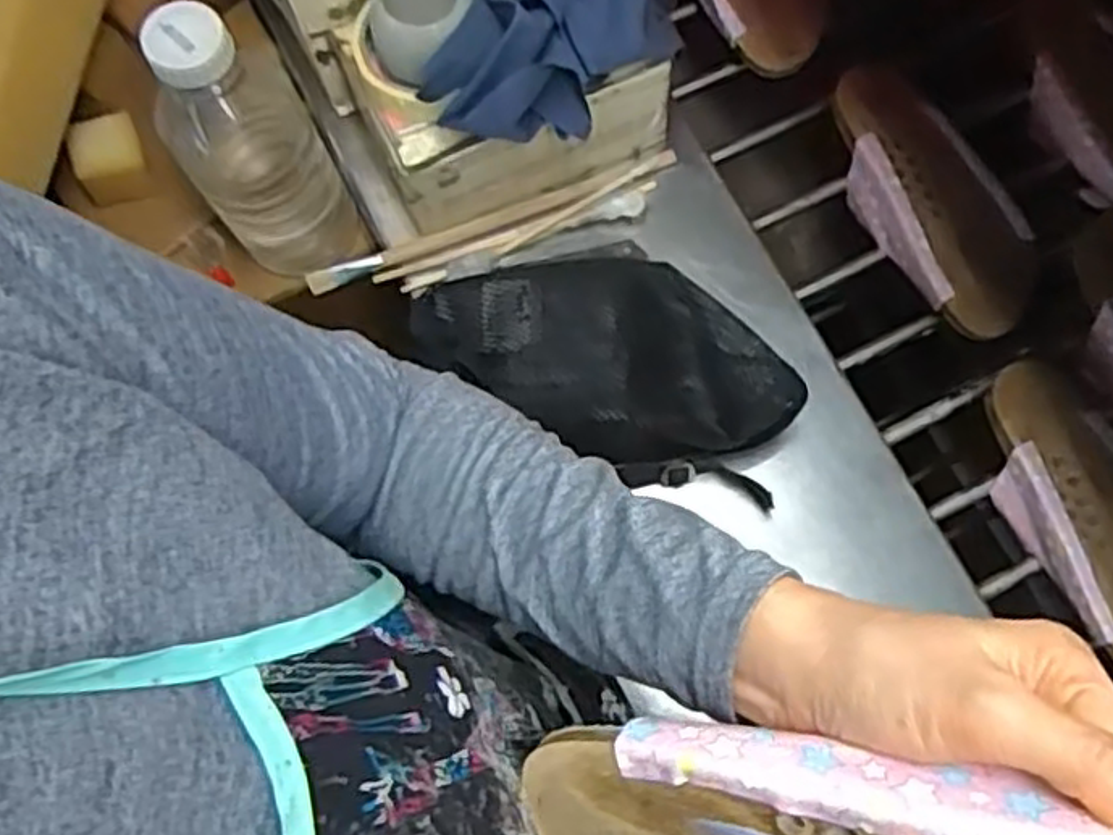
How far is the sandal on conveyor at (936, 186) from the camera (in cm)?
73.2
